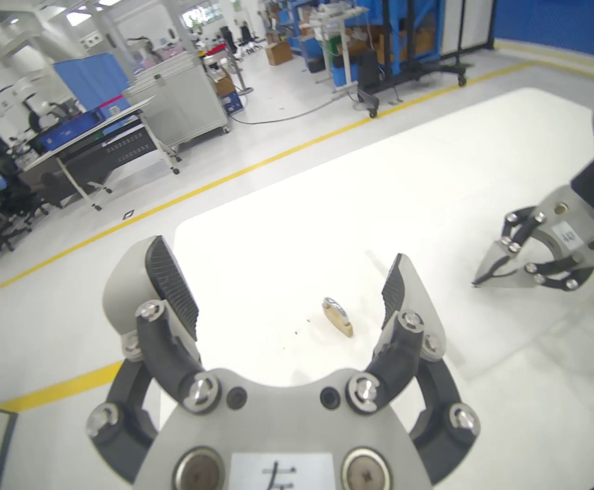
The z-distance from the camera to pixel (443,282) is 28.6 cm.
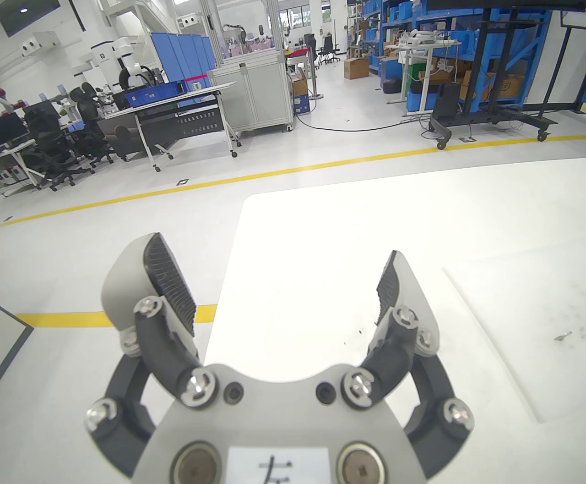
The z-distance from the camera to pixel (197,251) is 156.2 cm.
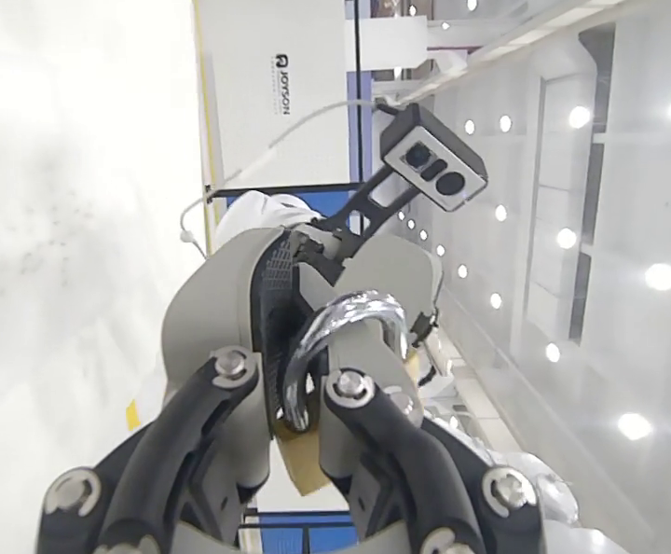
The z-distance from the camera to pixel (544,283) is 870.6 cm.
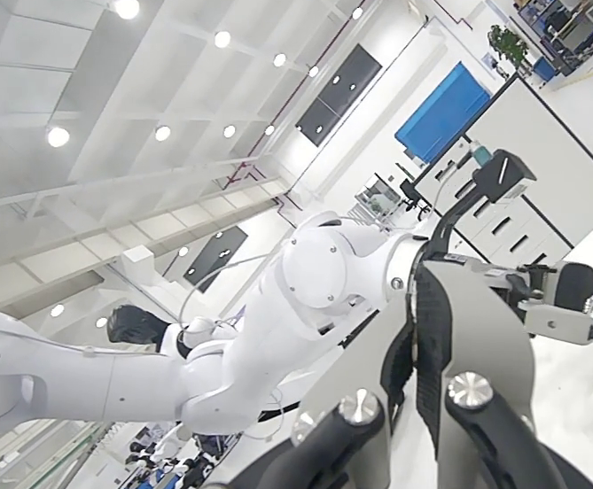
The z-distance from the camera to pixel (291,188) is 657.5 cm.
